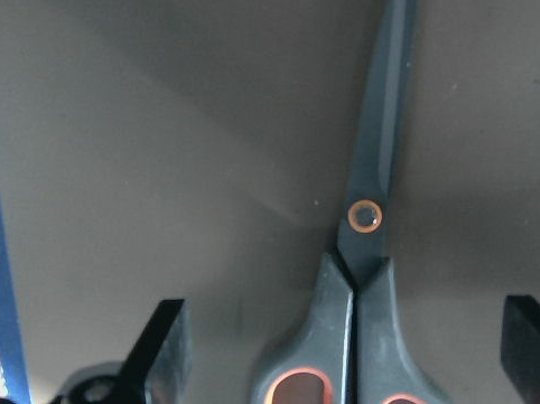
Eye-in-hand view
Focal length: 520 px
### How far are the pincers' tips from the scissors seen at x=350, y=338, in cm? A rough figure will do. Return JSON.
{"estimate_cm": 2}

